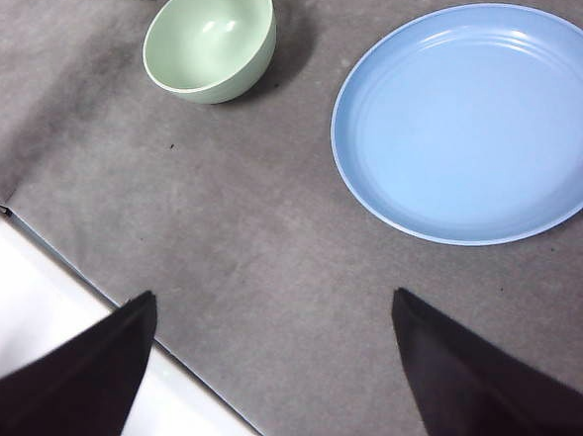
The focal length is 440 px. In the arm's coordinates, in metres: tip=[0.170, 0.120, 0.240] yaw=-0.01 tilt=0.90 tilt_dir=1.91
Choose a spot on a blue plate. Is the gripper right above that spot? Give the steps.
Blue plate: pixel (469, 120)
Where the gripper would land: (398, 375)
Error right in the picture: about 0.076 m
Error up in the picture: about 0.185 m
Picture right, in the arm's axes = (cos(yaw), sin(yaw)) = (cos(-0.01), sin(-0.01)) = (1.000, -0.010)
Picture up, in the arm's axes = (-sin(yaw), cos(yaw)) = (0.010, 1.000)
Move = error right * picture right + error up * picture up = 0.076 * (1.000, -0.010) + 0.185 * (0.010, 1.000) = (0.078, 0.184) m
Goal = tip + move = (0.170, 0.120) + (0.078, 0.184) = (0.248, 0.304) m
Distance to move = sqrt(0.078^2 + 0.184^2) = 0.200 m
Lined up (within 0.02 m)? 0.200 >= 0.02, so no
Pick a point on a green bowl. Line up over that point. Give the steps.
Green bowl: pixel (210, 37)
Where the gripper would land: (398, 375)
Error right in the picture: about -0.152 m
Error up in the picture: about 0.334 m
Picture right, in the arm's axes = (cos(yaw), sin(yaw)) = (cos(-0.01), sin(-0.01)) = (1.000, -0.010)
Picture up, in the arm's axes = (-sin(yaw), cos(yaw)) = (0.010, 1.000)
Move = error right * picture right + error up * picture up = -0.152 * (1.000, -0.010) + 0.334 * (0.010, 1.000) = (-0.149, 0.336) m
Goal = tip + move = (0.170, 0.120) + (-0.149, 0.336) = (0.021, 0.456) m
Distance to move = sqrt((-0.149)^2 + 0.336^2) = 0.368 m
Lined up to begin with (within 0.02 m)? 0.368 >= 0.02, so no
